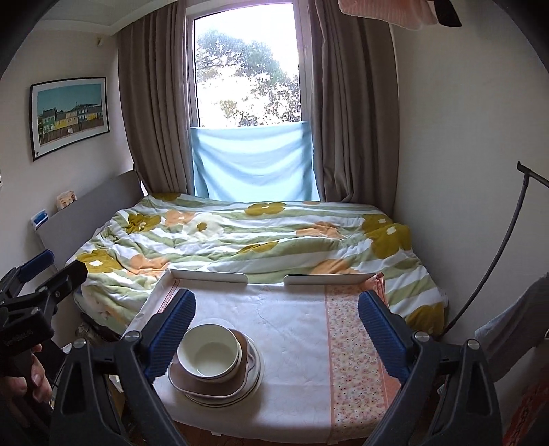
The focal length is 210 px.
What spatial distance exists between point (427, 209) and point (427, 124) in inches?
19.61

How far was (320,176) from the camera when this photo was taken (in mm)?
1561

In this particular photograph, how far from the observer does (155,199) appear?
151.0cm

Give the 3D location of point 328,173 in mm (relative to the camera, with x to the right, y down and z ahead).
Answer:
(404, -463, 1525)

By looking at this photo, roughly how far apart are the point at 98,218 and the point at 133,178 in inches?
21.75

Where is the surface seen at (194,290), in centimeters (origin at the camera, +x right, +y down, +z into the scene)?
(-24.4, 16.8, 58.6)

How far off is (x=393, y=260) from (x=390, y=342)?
913 millimetres

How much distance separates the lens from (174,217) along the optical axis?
4.506ft

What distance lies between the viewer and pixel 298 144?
1552mm

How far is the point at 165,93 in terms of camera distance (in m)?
1.188

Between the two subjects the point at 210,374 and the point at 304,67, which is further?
the point at 304,67

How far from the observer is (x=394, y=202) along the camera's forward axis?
1.405 meters

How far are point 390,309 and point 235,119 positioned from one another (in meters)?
1.665

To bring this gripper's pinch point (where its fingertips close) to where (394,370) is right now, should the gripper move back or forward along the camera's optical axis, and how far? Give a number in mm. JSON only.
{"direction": "back", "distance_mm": 61}

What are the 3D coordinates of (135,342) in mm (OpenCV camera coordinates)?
(-59, 45, 65)

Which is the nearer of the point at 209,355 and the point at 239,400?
the point at 239,400

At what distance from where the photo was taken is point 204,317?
49.6cm

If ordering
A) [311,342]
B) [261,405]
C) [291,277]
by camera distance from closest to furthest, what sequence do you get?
[261,405] → [311,342] → [291,277]

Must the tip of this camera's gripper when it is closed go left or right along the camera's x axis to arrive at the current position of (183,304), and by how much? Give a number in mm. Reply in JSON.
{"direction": "left", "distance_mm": 50}

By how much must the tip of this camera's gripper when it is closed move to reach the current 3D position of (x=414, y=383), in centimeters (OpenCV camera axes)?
(4.6, 1.4, -8.4)

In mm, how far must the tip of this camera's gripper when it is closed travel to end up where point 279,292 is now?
456

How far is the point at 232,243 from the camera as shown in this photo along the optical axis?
112.3cm

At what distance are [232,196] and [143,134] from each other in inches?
38.66

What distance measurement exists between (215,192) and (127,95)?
124.3 centimetres

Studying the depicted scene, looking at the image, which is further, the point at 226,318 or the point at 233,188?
the point at 233,188

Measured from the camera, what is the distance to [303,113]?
1.427m

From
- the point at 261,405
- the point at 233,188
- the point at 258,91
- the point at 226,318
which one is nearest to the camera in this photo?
the point at 261,405
